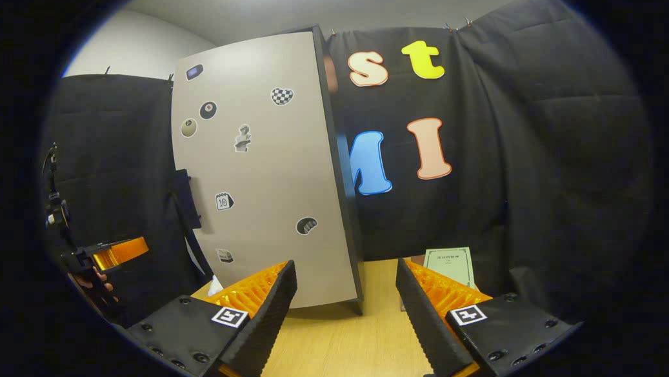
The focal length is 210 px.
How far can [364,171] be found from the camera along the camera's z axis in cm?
87.6

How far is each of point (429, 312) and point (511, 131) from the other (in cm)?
87.9

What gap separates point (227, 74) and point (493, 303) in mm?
570

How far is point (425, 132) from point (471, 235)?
2.038ft

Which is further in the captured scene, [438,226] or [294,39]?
[438,226]

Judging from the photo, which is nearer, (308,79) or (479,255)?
(308,79)

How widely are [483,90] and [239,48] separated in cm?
98.7

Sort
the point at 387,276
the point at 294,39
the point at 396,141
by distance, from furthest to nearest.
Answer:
the point at 396,141
the point at 387,276
the point at 294,39

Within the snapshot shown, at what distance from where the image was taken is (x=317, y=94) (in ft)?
1.308

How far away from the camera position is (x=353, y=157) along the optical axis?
0.871 metres

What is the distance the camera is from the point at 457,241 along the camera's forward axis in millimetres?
872

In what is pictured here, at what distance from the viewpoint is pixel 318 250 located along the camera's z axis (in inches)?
18.14

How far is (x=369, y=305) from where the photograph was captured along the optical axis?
0.547 m

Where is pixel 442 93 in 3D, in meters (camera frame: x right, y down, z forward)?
(0.521, -0.521, 0.802)

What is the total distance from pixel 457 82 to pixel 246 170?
1.040 m

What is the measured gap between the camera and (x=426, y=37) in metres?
0.771

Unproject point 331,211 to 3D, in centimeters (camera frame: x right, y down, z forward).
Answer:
(-0.7, 5.7, 44.8)

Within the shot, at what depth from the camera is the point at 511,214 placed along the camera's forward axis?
0.592m

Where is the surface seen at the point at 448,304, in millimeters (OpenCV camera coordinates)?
(57, 69, 78)

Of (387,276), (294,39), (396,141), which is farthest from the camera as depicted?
(396,141)

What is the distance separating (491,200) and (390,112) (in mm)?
654

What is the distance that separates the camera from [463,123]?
0.792 m
